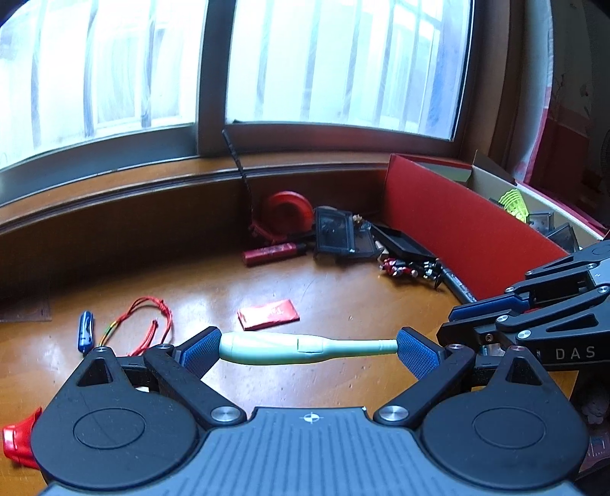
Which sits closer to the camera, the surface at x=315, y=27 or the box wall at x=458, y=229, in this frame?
box wall at x=458, y=229

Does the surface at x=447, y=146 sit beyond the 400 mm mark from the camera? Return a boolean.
True

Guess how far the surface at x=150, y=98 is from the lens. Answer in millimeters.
404

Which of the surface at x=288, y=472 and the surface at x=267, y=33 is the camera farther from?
surface at x=267, y=33

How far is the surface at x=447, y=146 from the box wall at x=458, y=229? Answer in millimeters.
504

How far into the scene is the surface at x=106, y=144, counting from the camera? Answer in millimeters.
327

